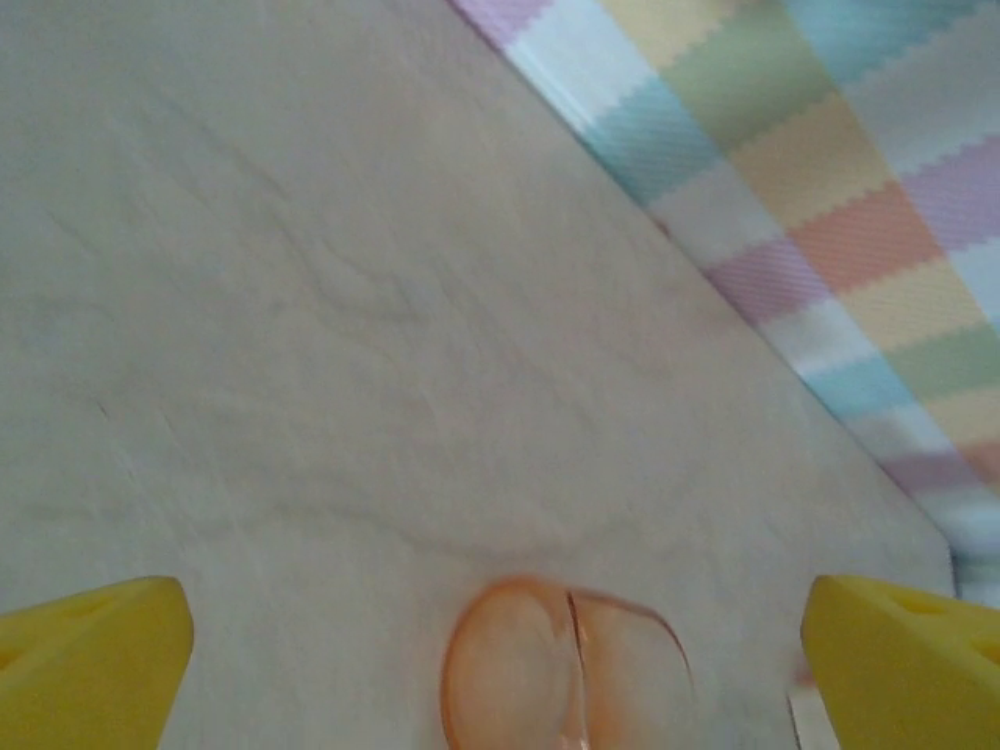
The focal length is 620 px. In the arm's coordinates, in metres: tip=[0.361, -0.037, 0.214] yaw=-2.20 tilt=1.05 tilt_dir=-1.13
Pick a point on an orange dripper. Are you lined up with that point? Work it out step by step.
Orange dripper: pixel (510, 672)
Where the gripper would land if lowered straight down: (161, 630)
Error right in the image: about 0.171 m
Error up in the image: about -0.019 m
Image right, in the arm's axes = (cos(yaw), sin(yaw)) = (cos(-2.20), sin(-2.20)) = (-0.589, -0.808)
Image up, in the arm's axes = (-sin(yaw), cos(yaw)) = (0.808, -0.589)
Move = error right * image right + error up * image up = 0.171 * (-0.589, -0.808) + (-0.019) * (0.808, -0.589) = (-0.116, -0.127) m
Goal = tip + move = (0.361, -0.037) + (-0.116, -0.127) = (0.245, -0.164) m
Length of the move = sqrt((-0.116)^2 + (-0.127)^2) = 0.172 m
Lined up (within 0.02 m)? 0.172 >= 0.02, so no
